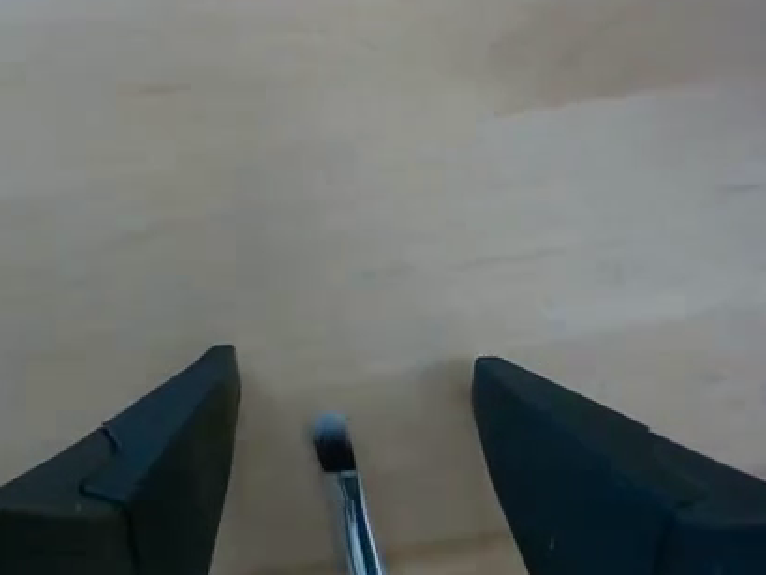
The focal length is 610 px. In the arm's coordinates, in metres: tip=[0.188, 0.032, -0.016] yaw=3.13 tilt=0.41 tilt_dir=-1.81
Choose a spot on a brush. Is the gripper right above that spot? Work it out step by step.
Brush: at (330, 435)
Going straight down, the gripper lands at: (357, 379)
Error right in the picture ≈ -0.006 m
Error up in the picture ≈ -0.007 m
Picture right, in the arm's axes = (cos(yaw), sin(yaw)) = (cos(3.13), sin(3.13)) = (-1.000, 0.012)
Picture up, in the arm's axes = (-sin(yaw), cos(yaw)) = (-0.012, -1.000)
Move = error right × picture right + error up × picture up = -0.006 × (-1.000, 0.012) + (-0.007) × (-0.012, -1.000) = (0.006, 0.007) m
New position = tip + move = (0.188, 0.032) + (0.006, 0.007) = (0.194, 0.039) m
Distance to move = √(0.006² + 0.007²) = 0.009 m
Lined up (within 0.02 m)? 0.009 < 0.02, so yes
